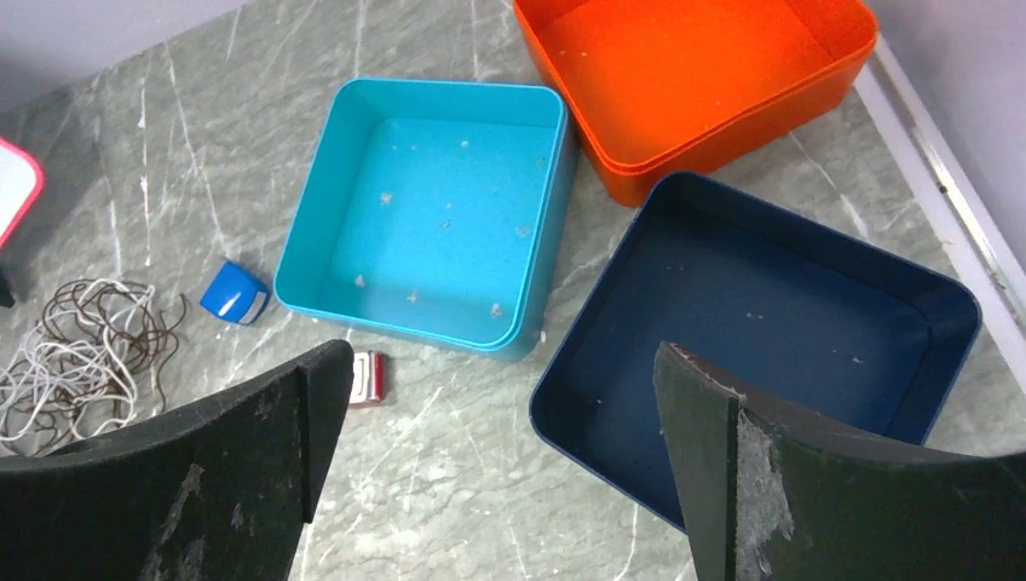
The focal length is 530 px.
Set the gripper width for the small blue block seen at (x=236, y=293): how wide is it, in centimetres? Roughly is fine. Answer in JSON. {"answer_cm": 5}
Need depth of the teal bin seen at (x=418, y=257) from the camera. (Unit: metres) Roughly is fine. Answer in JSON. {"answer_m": 0.41}
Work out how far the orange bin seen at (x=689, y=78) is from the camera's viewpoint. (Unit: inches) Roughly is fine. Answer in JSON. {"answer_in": 15}
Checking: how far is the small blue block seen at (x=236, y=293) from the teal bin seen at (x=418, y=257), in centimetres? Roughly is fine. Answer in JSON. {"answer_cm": 15}
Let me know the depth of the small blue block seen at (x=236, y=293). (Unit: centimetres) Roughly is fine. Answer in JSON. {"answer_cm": 42}
